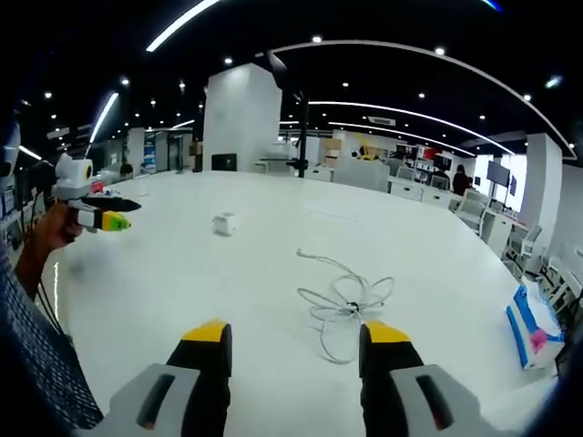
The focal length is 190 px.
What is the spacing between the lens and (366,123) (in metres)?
4.876

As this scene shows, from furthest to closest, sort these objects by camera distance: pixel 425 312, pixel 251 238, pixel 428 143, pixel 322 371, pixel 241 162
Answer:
pixel 428 143 > pixel 241 162 > pixel 251 238 > pixel 425 312 > pixel 322 371

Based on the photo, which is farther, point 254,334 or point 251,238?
point 251,238

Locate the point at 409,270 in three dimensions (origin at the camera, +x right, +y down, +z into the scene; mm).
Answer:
(194, 71, 280)

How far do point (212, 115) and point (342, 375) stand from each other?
3641 mm

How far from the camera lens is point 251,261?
0.933 ft

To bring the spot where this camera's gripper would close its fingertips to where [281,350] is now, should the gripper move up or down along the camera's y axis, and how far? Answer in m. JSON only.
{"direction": "down", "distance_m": 0.054}

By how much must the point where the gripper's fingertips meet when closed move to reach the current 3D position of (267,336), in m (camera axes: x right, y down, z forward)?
(-0.038, 0.048, 0.035)

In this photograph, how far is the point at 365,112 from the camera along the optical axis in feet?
15.424

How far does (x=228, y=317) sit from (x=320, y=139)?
8.926 ft

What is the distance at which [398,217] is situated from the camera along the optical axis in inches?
22.64

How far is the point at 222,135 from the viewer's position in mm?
2778

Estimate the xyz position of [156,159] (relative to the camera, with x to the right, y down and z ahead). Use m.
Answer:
(-4.811, -2.411, 5.056)

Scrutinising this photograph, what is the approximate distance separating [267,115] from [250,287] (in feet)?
11.463

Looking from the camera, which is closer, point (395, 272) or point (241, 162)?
point (395, 272)

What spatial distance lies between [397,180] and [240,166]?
93.32 inches

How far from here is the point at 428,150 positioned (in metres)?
4.569

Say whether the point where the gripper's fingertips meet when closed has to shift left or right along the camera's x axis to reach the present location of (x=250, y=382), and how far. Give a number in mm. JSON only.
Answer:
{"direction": "left", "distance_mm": 46}

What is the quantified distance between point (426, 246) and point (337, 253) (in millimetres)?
241

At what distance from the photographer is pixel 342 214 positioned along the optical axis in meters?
0.542

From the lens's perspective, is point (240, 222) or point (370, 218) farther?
point (370, 218)

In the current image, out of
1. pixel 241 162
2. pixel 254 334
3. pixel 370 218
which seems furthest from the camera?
pixel 241 162

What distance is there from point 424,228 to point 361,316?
454 millimetres

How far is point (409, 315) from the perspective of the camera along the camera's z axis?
0.187m

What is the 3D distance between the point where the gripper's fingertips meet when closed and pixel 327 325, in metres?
0.073

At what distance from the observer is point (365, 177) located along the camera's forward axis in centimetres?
141.9

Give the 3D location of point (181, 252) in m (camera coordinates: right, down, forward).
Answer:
(-0.192, 0.040, 0.284)
